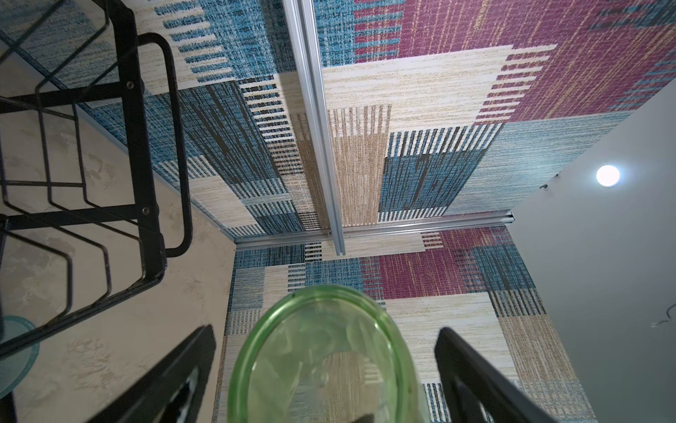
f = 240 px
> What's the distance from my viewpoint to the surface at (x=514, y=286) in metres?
approximately 0.699m
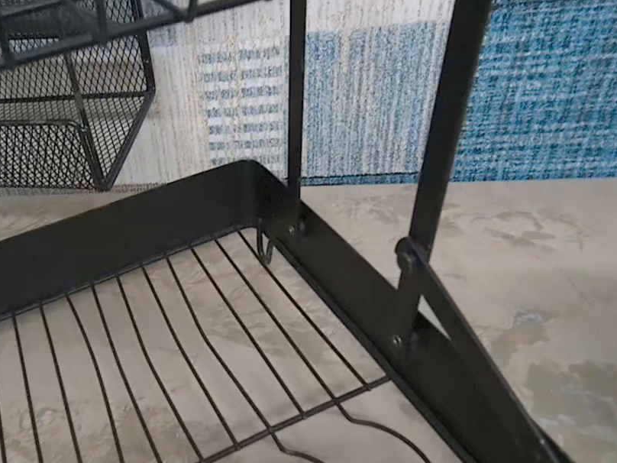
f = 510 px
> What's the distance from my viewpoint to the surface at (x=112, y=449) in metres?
approximately 0.233m
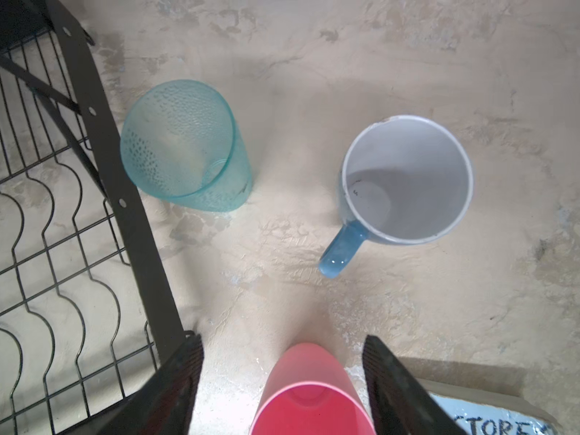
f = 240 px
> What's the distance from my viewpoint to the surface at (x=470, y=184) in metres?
approximately 0.163m
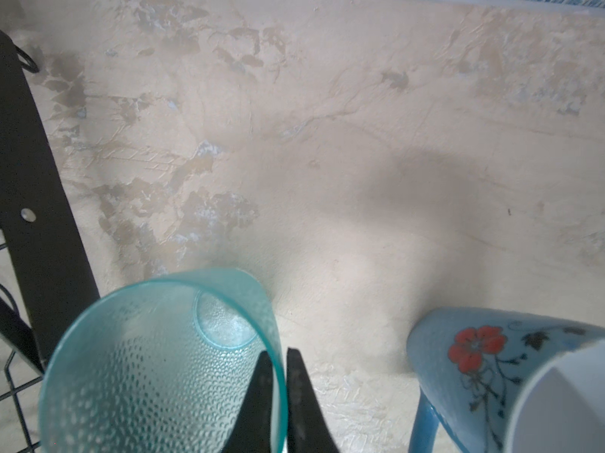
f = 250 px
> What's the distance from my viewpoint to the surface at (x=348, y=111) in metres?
approximately 0.213m
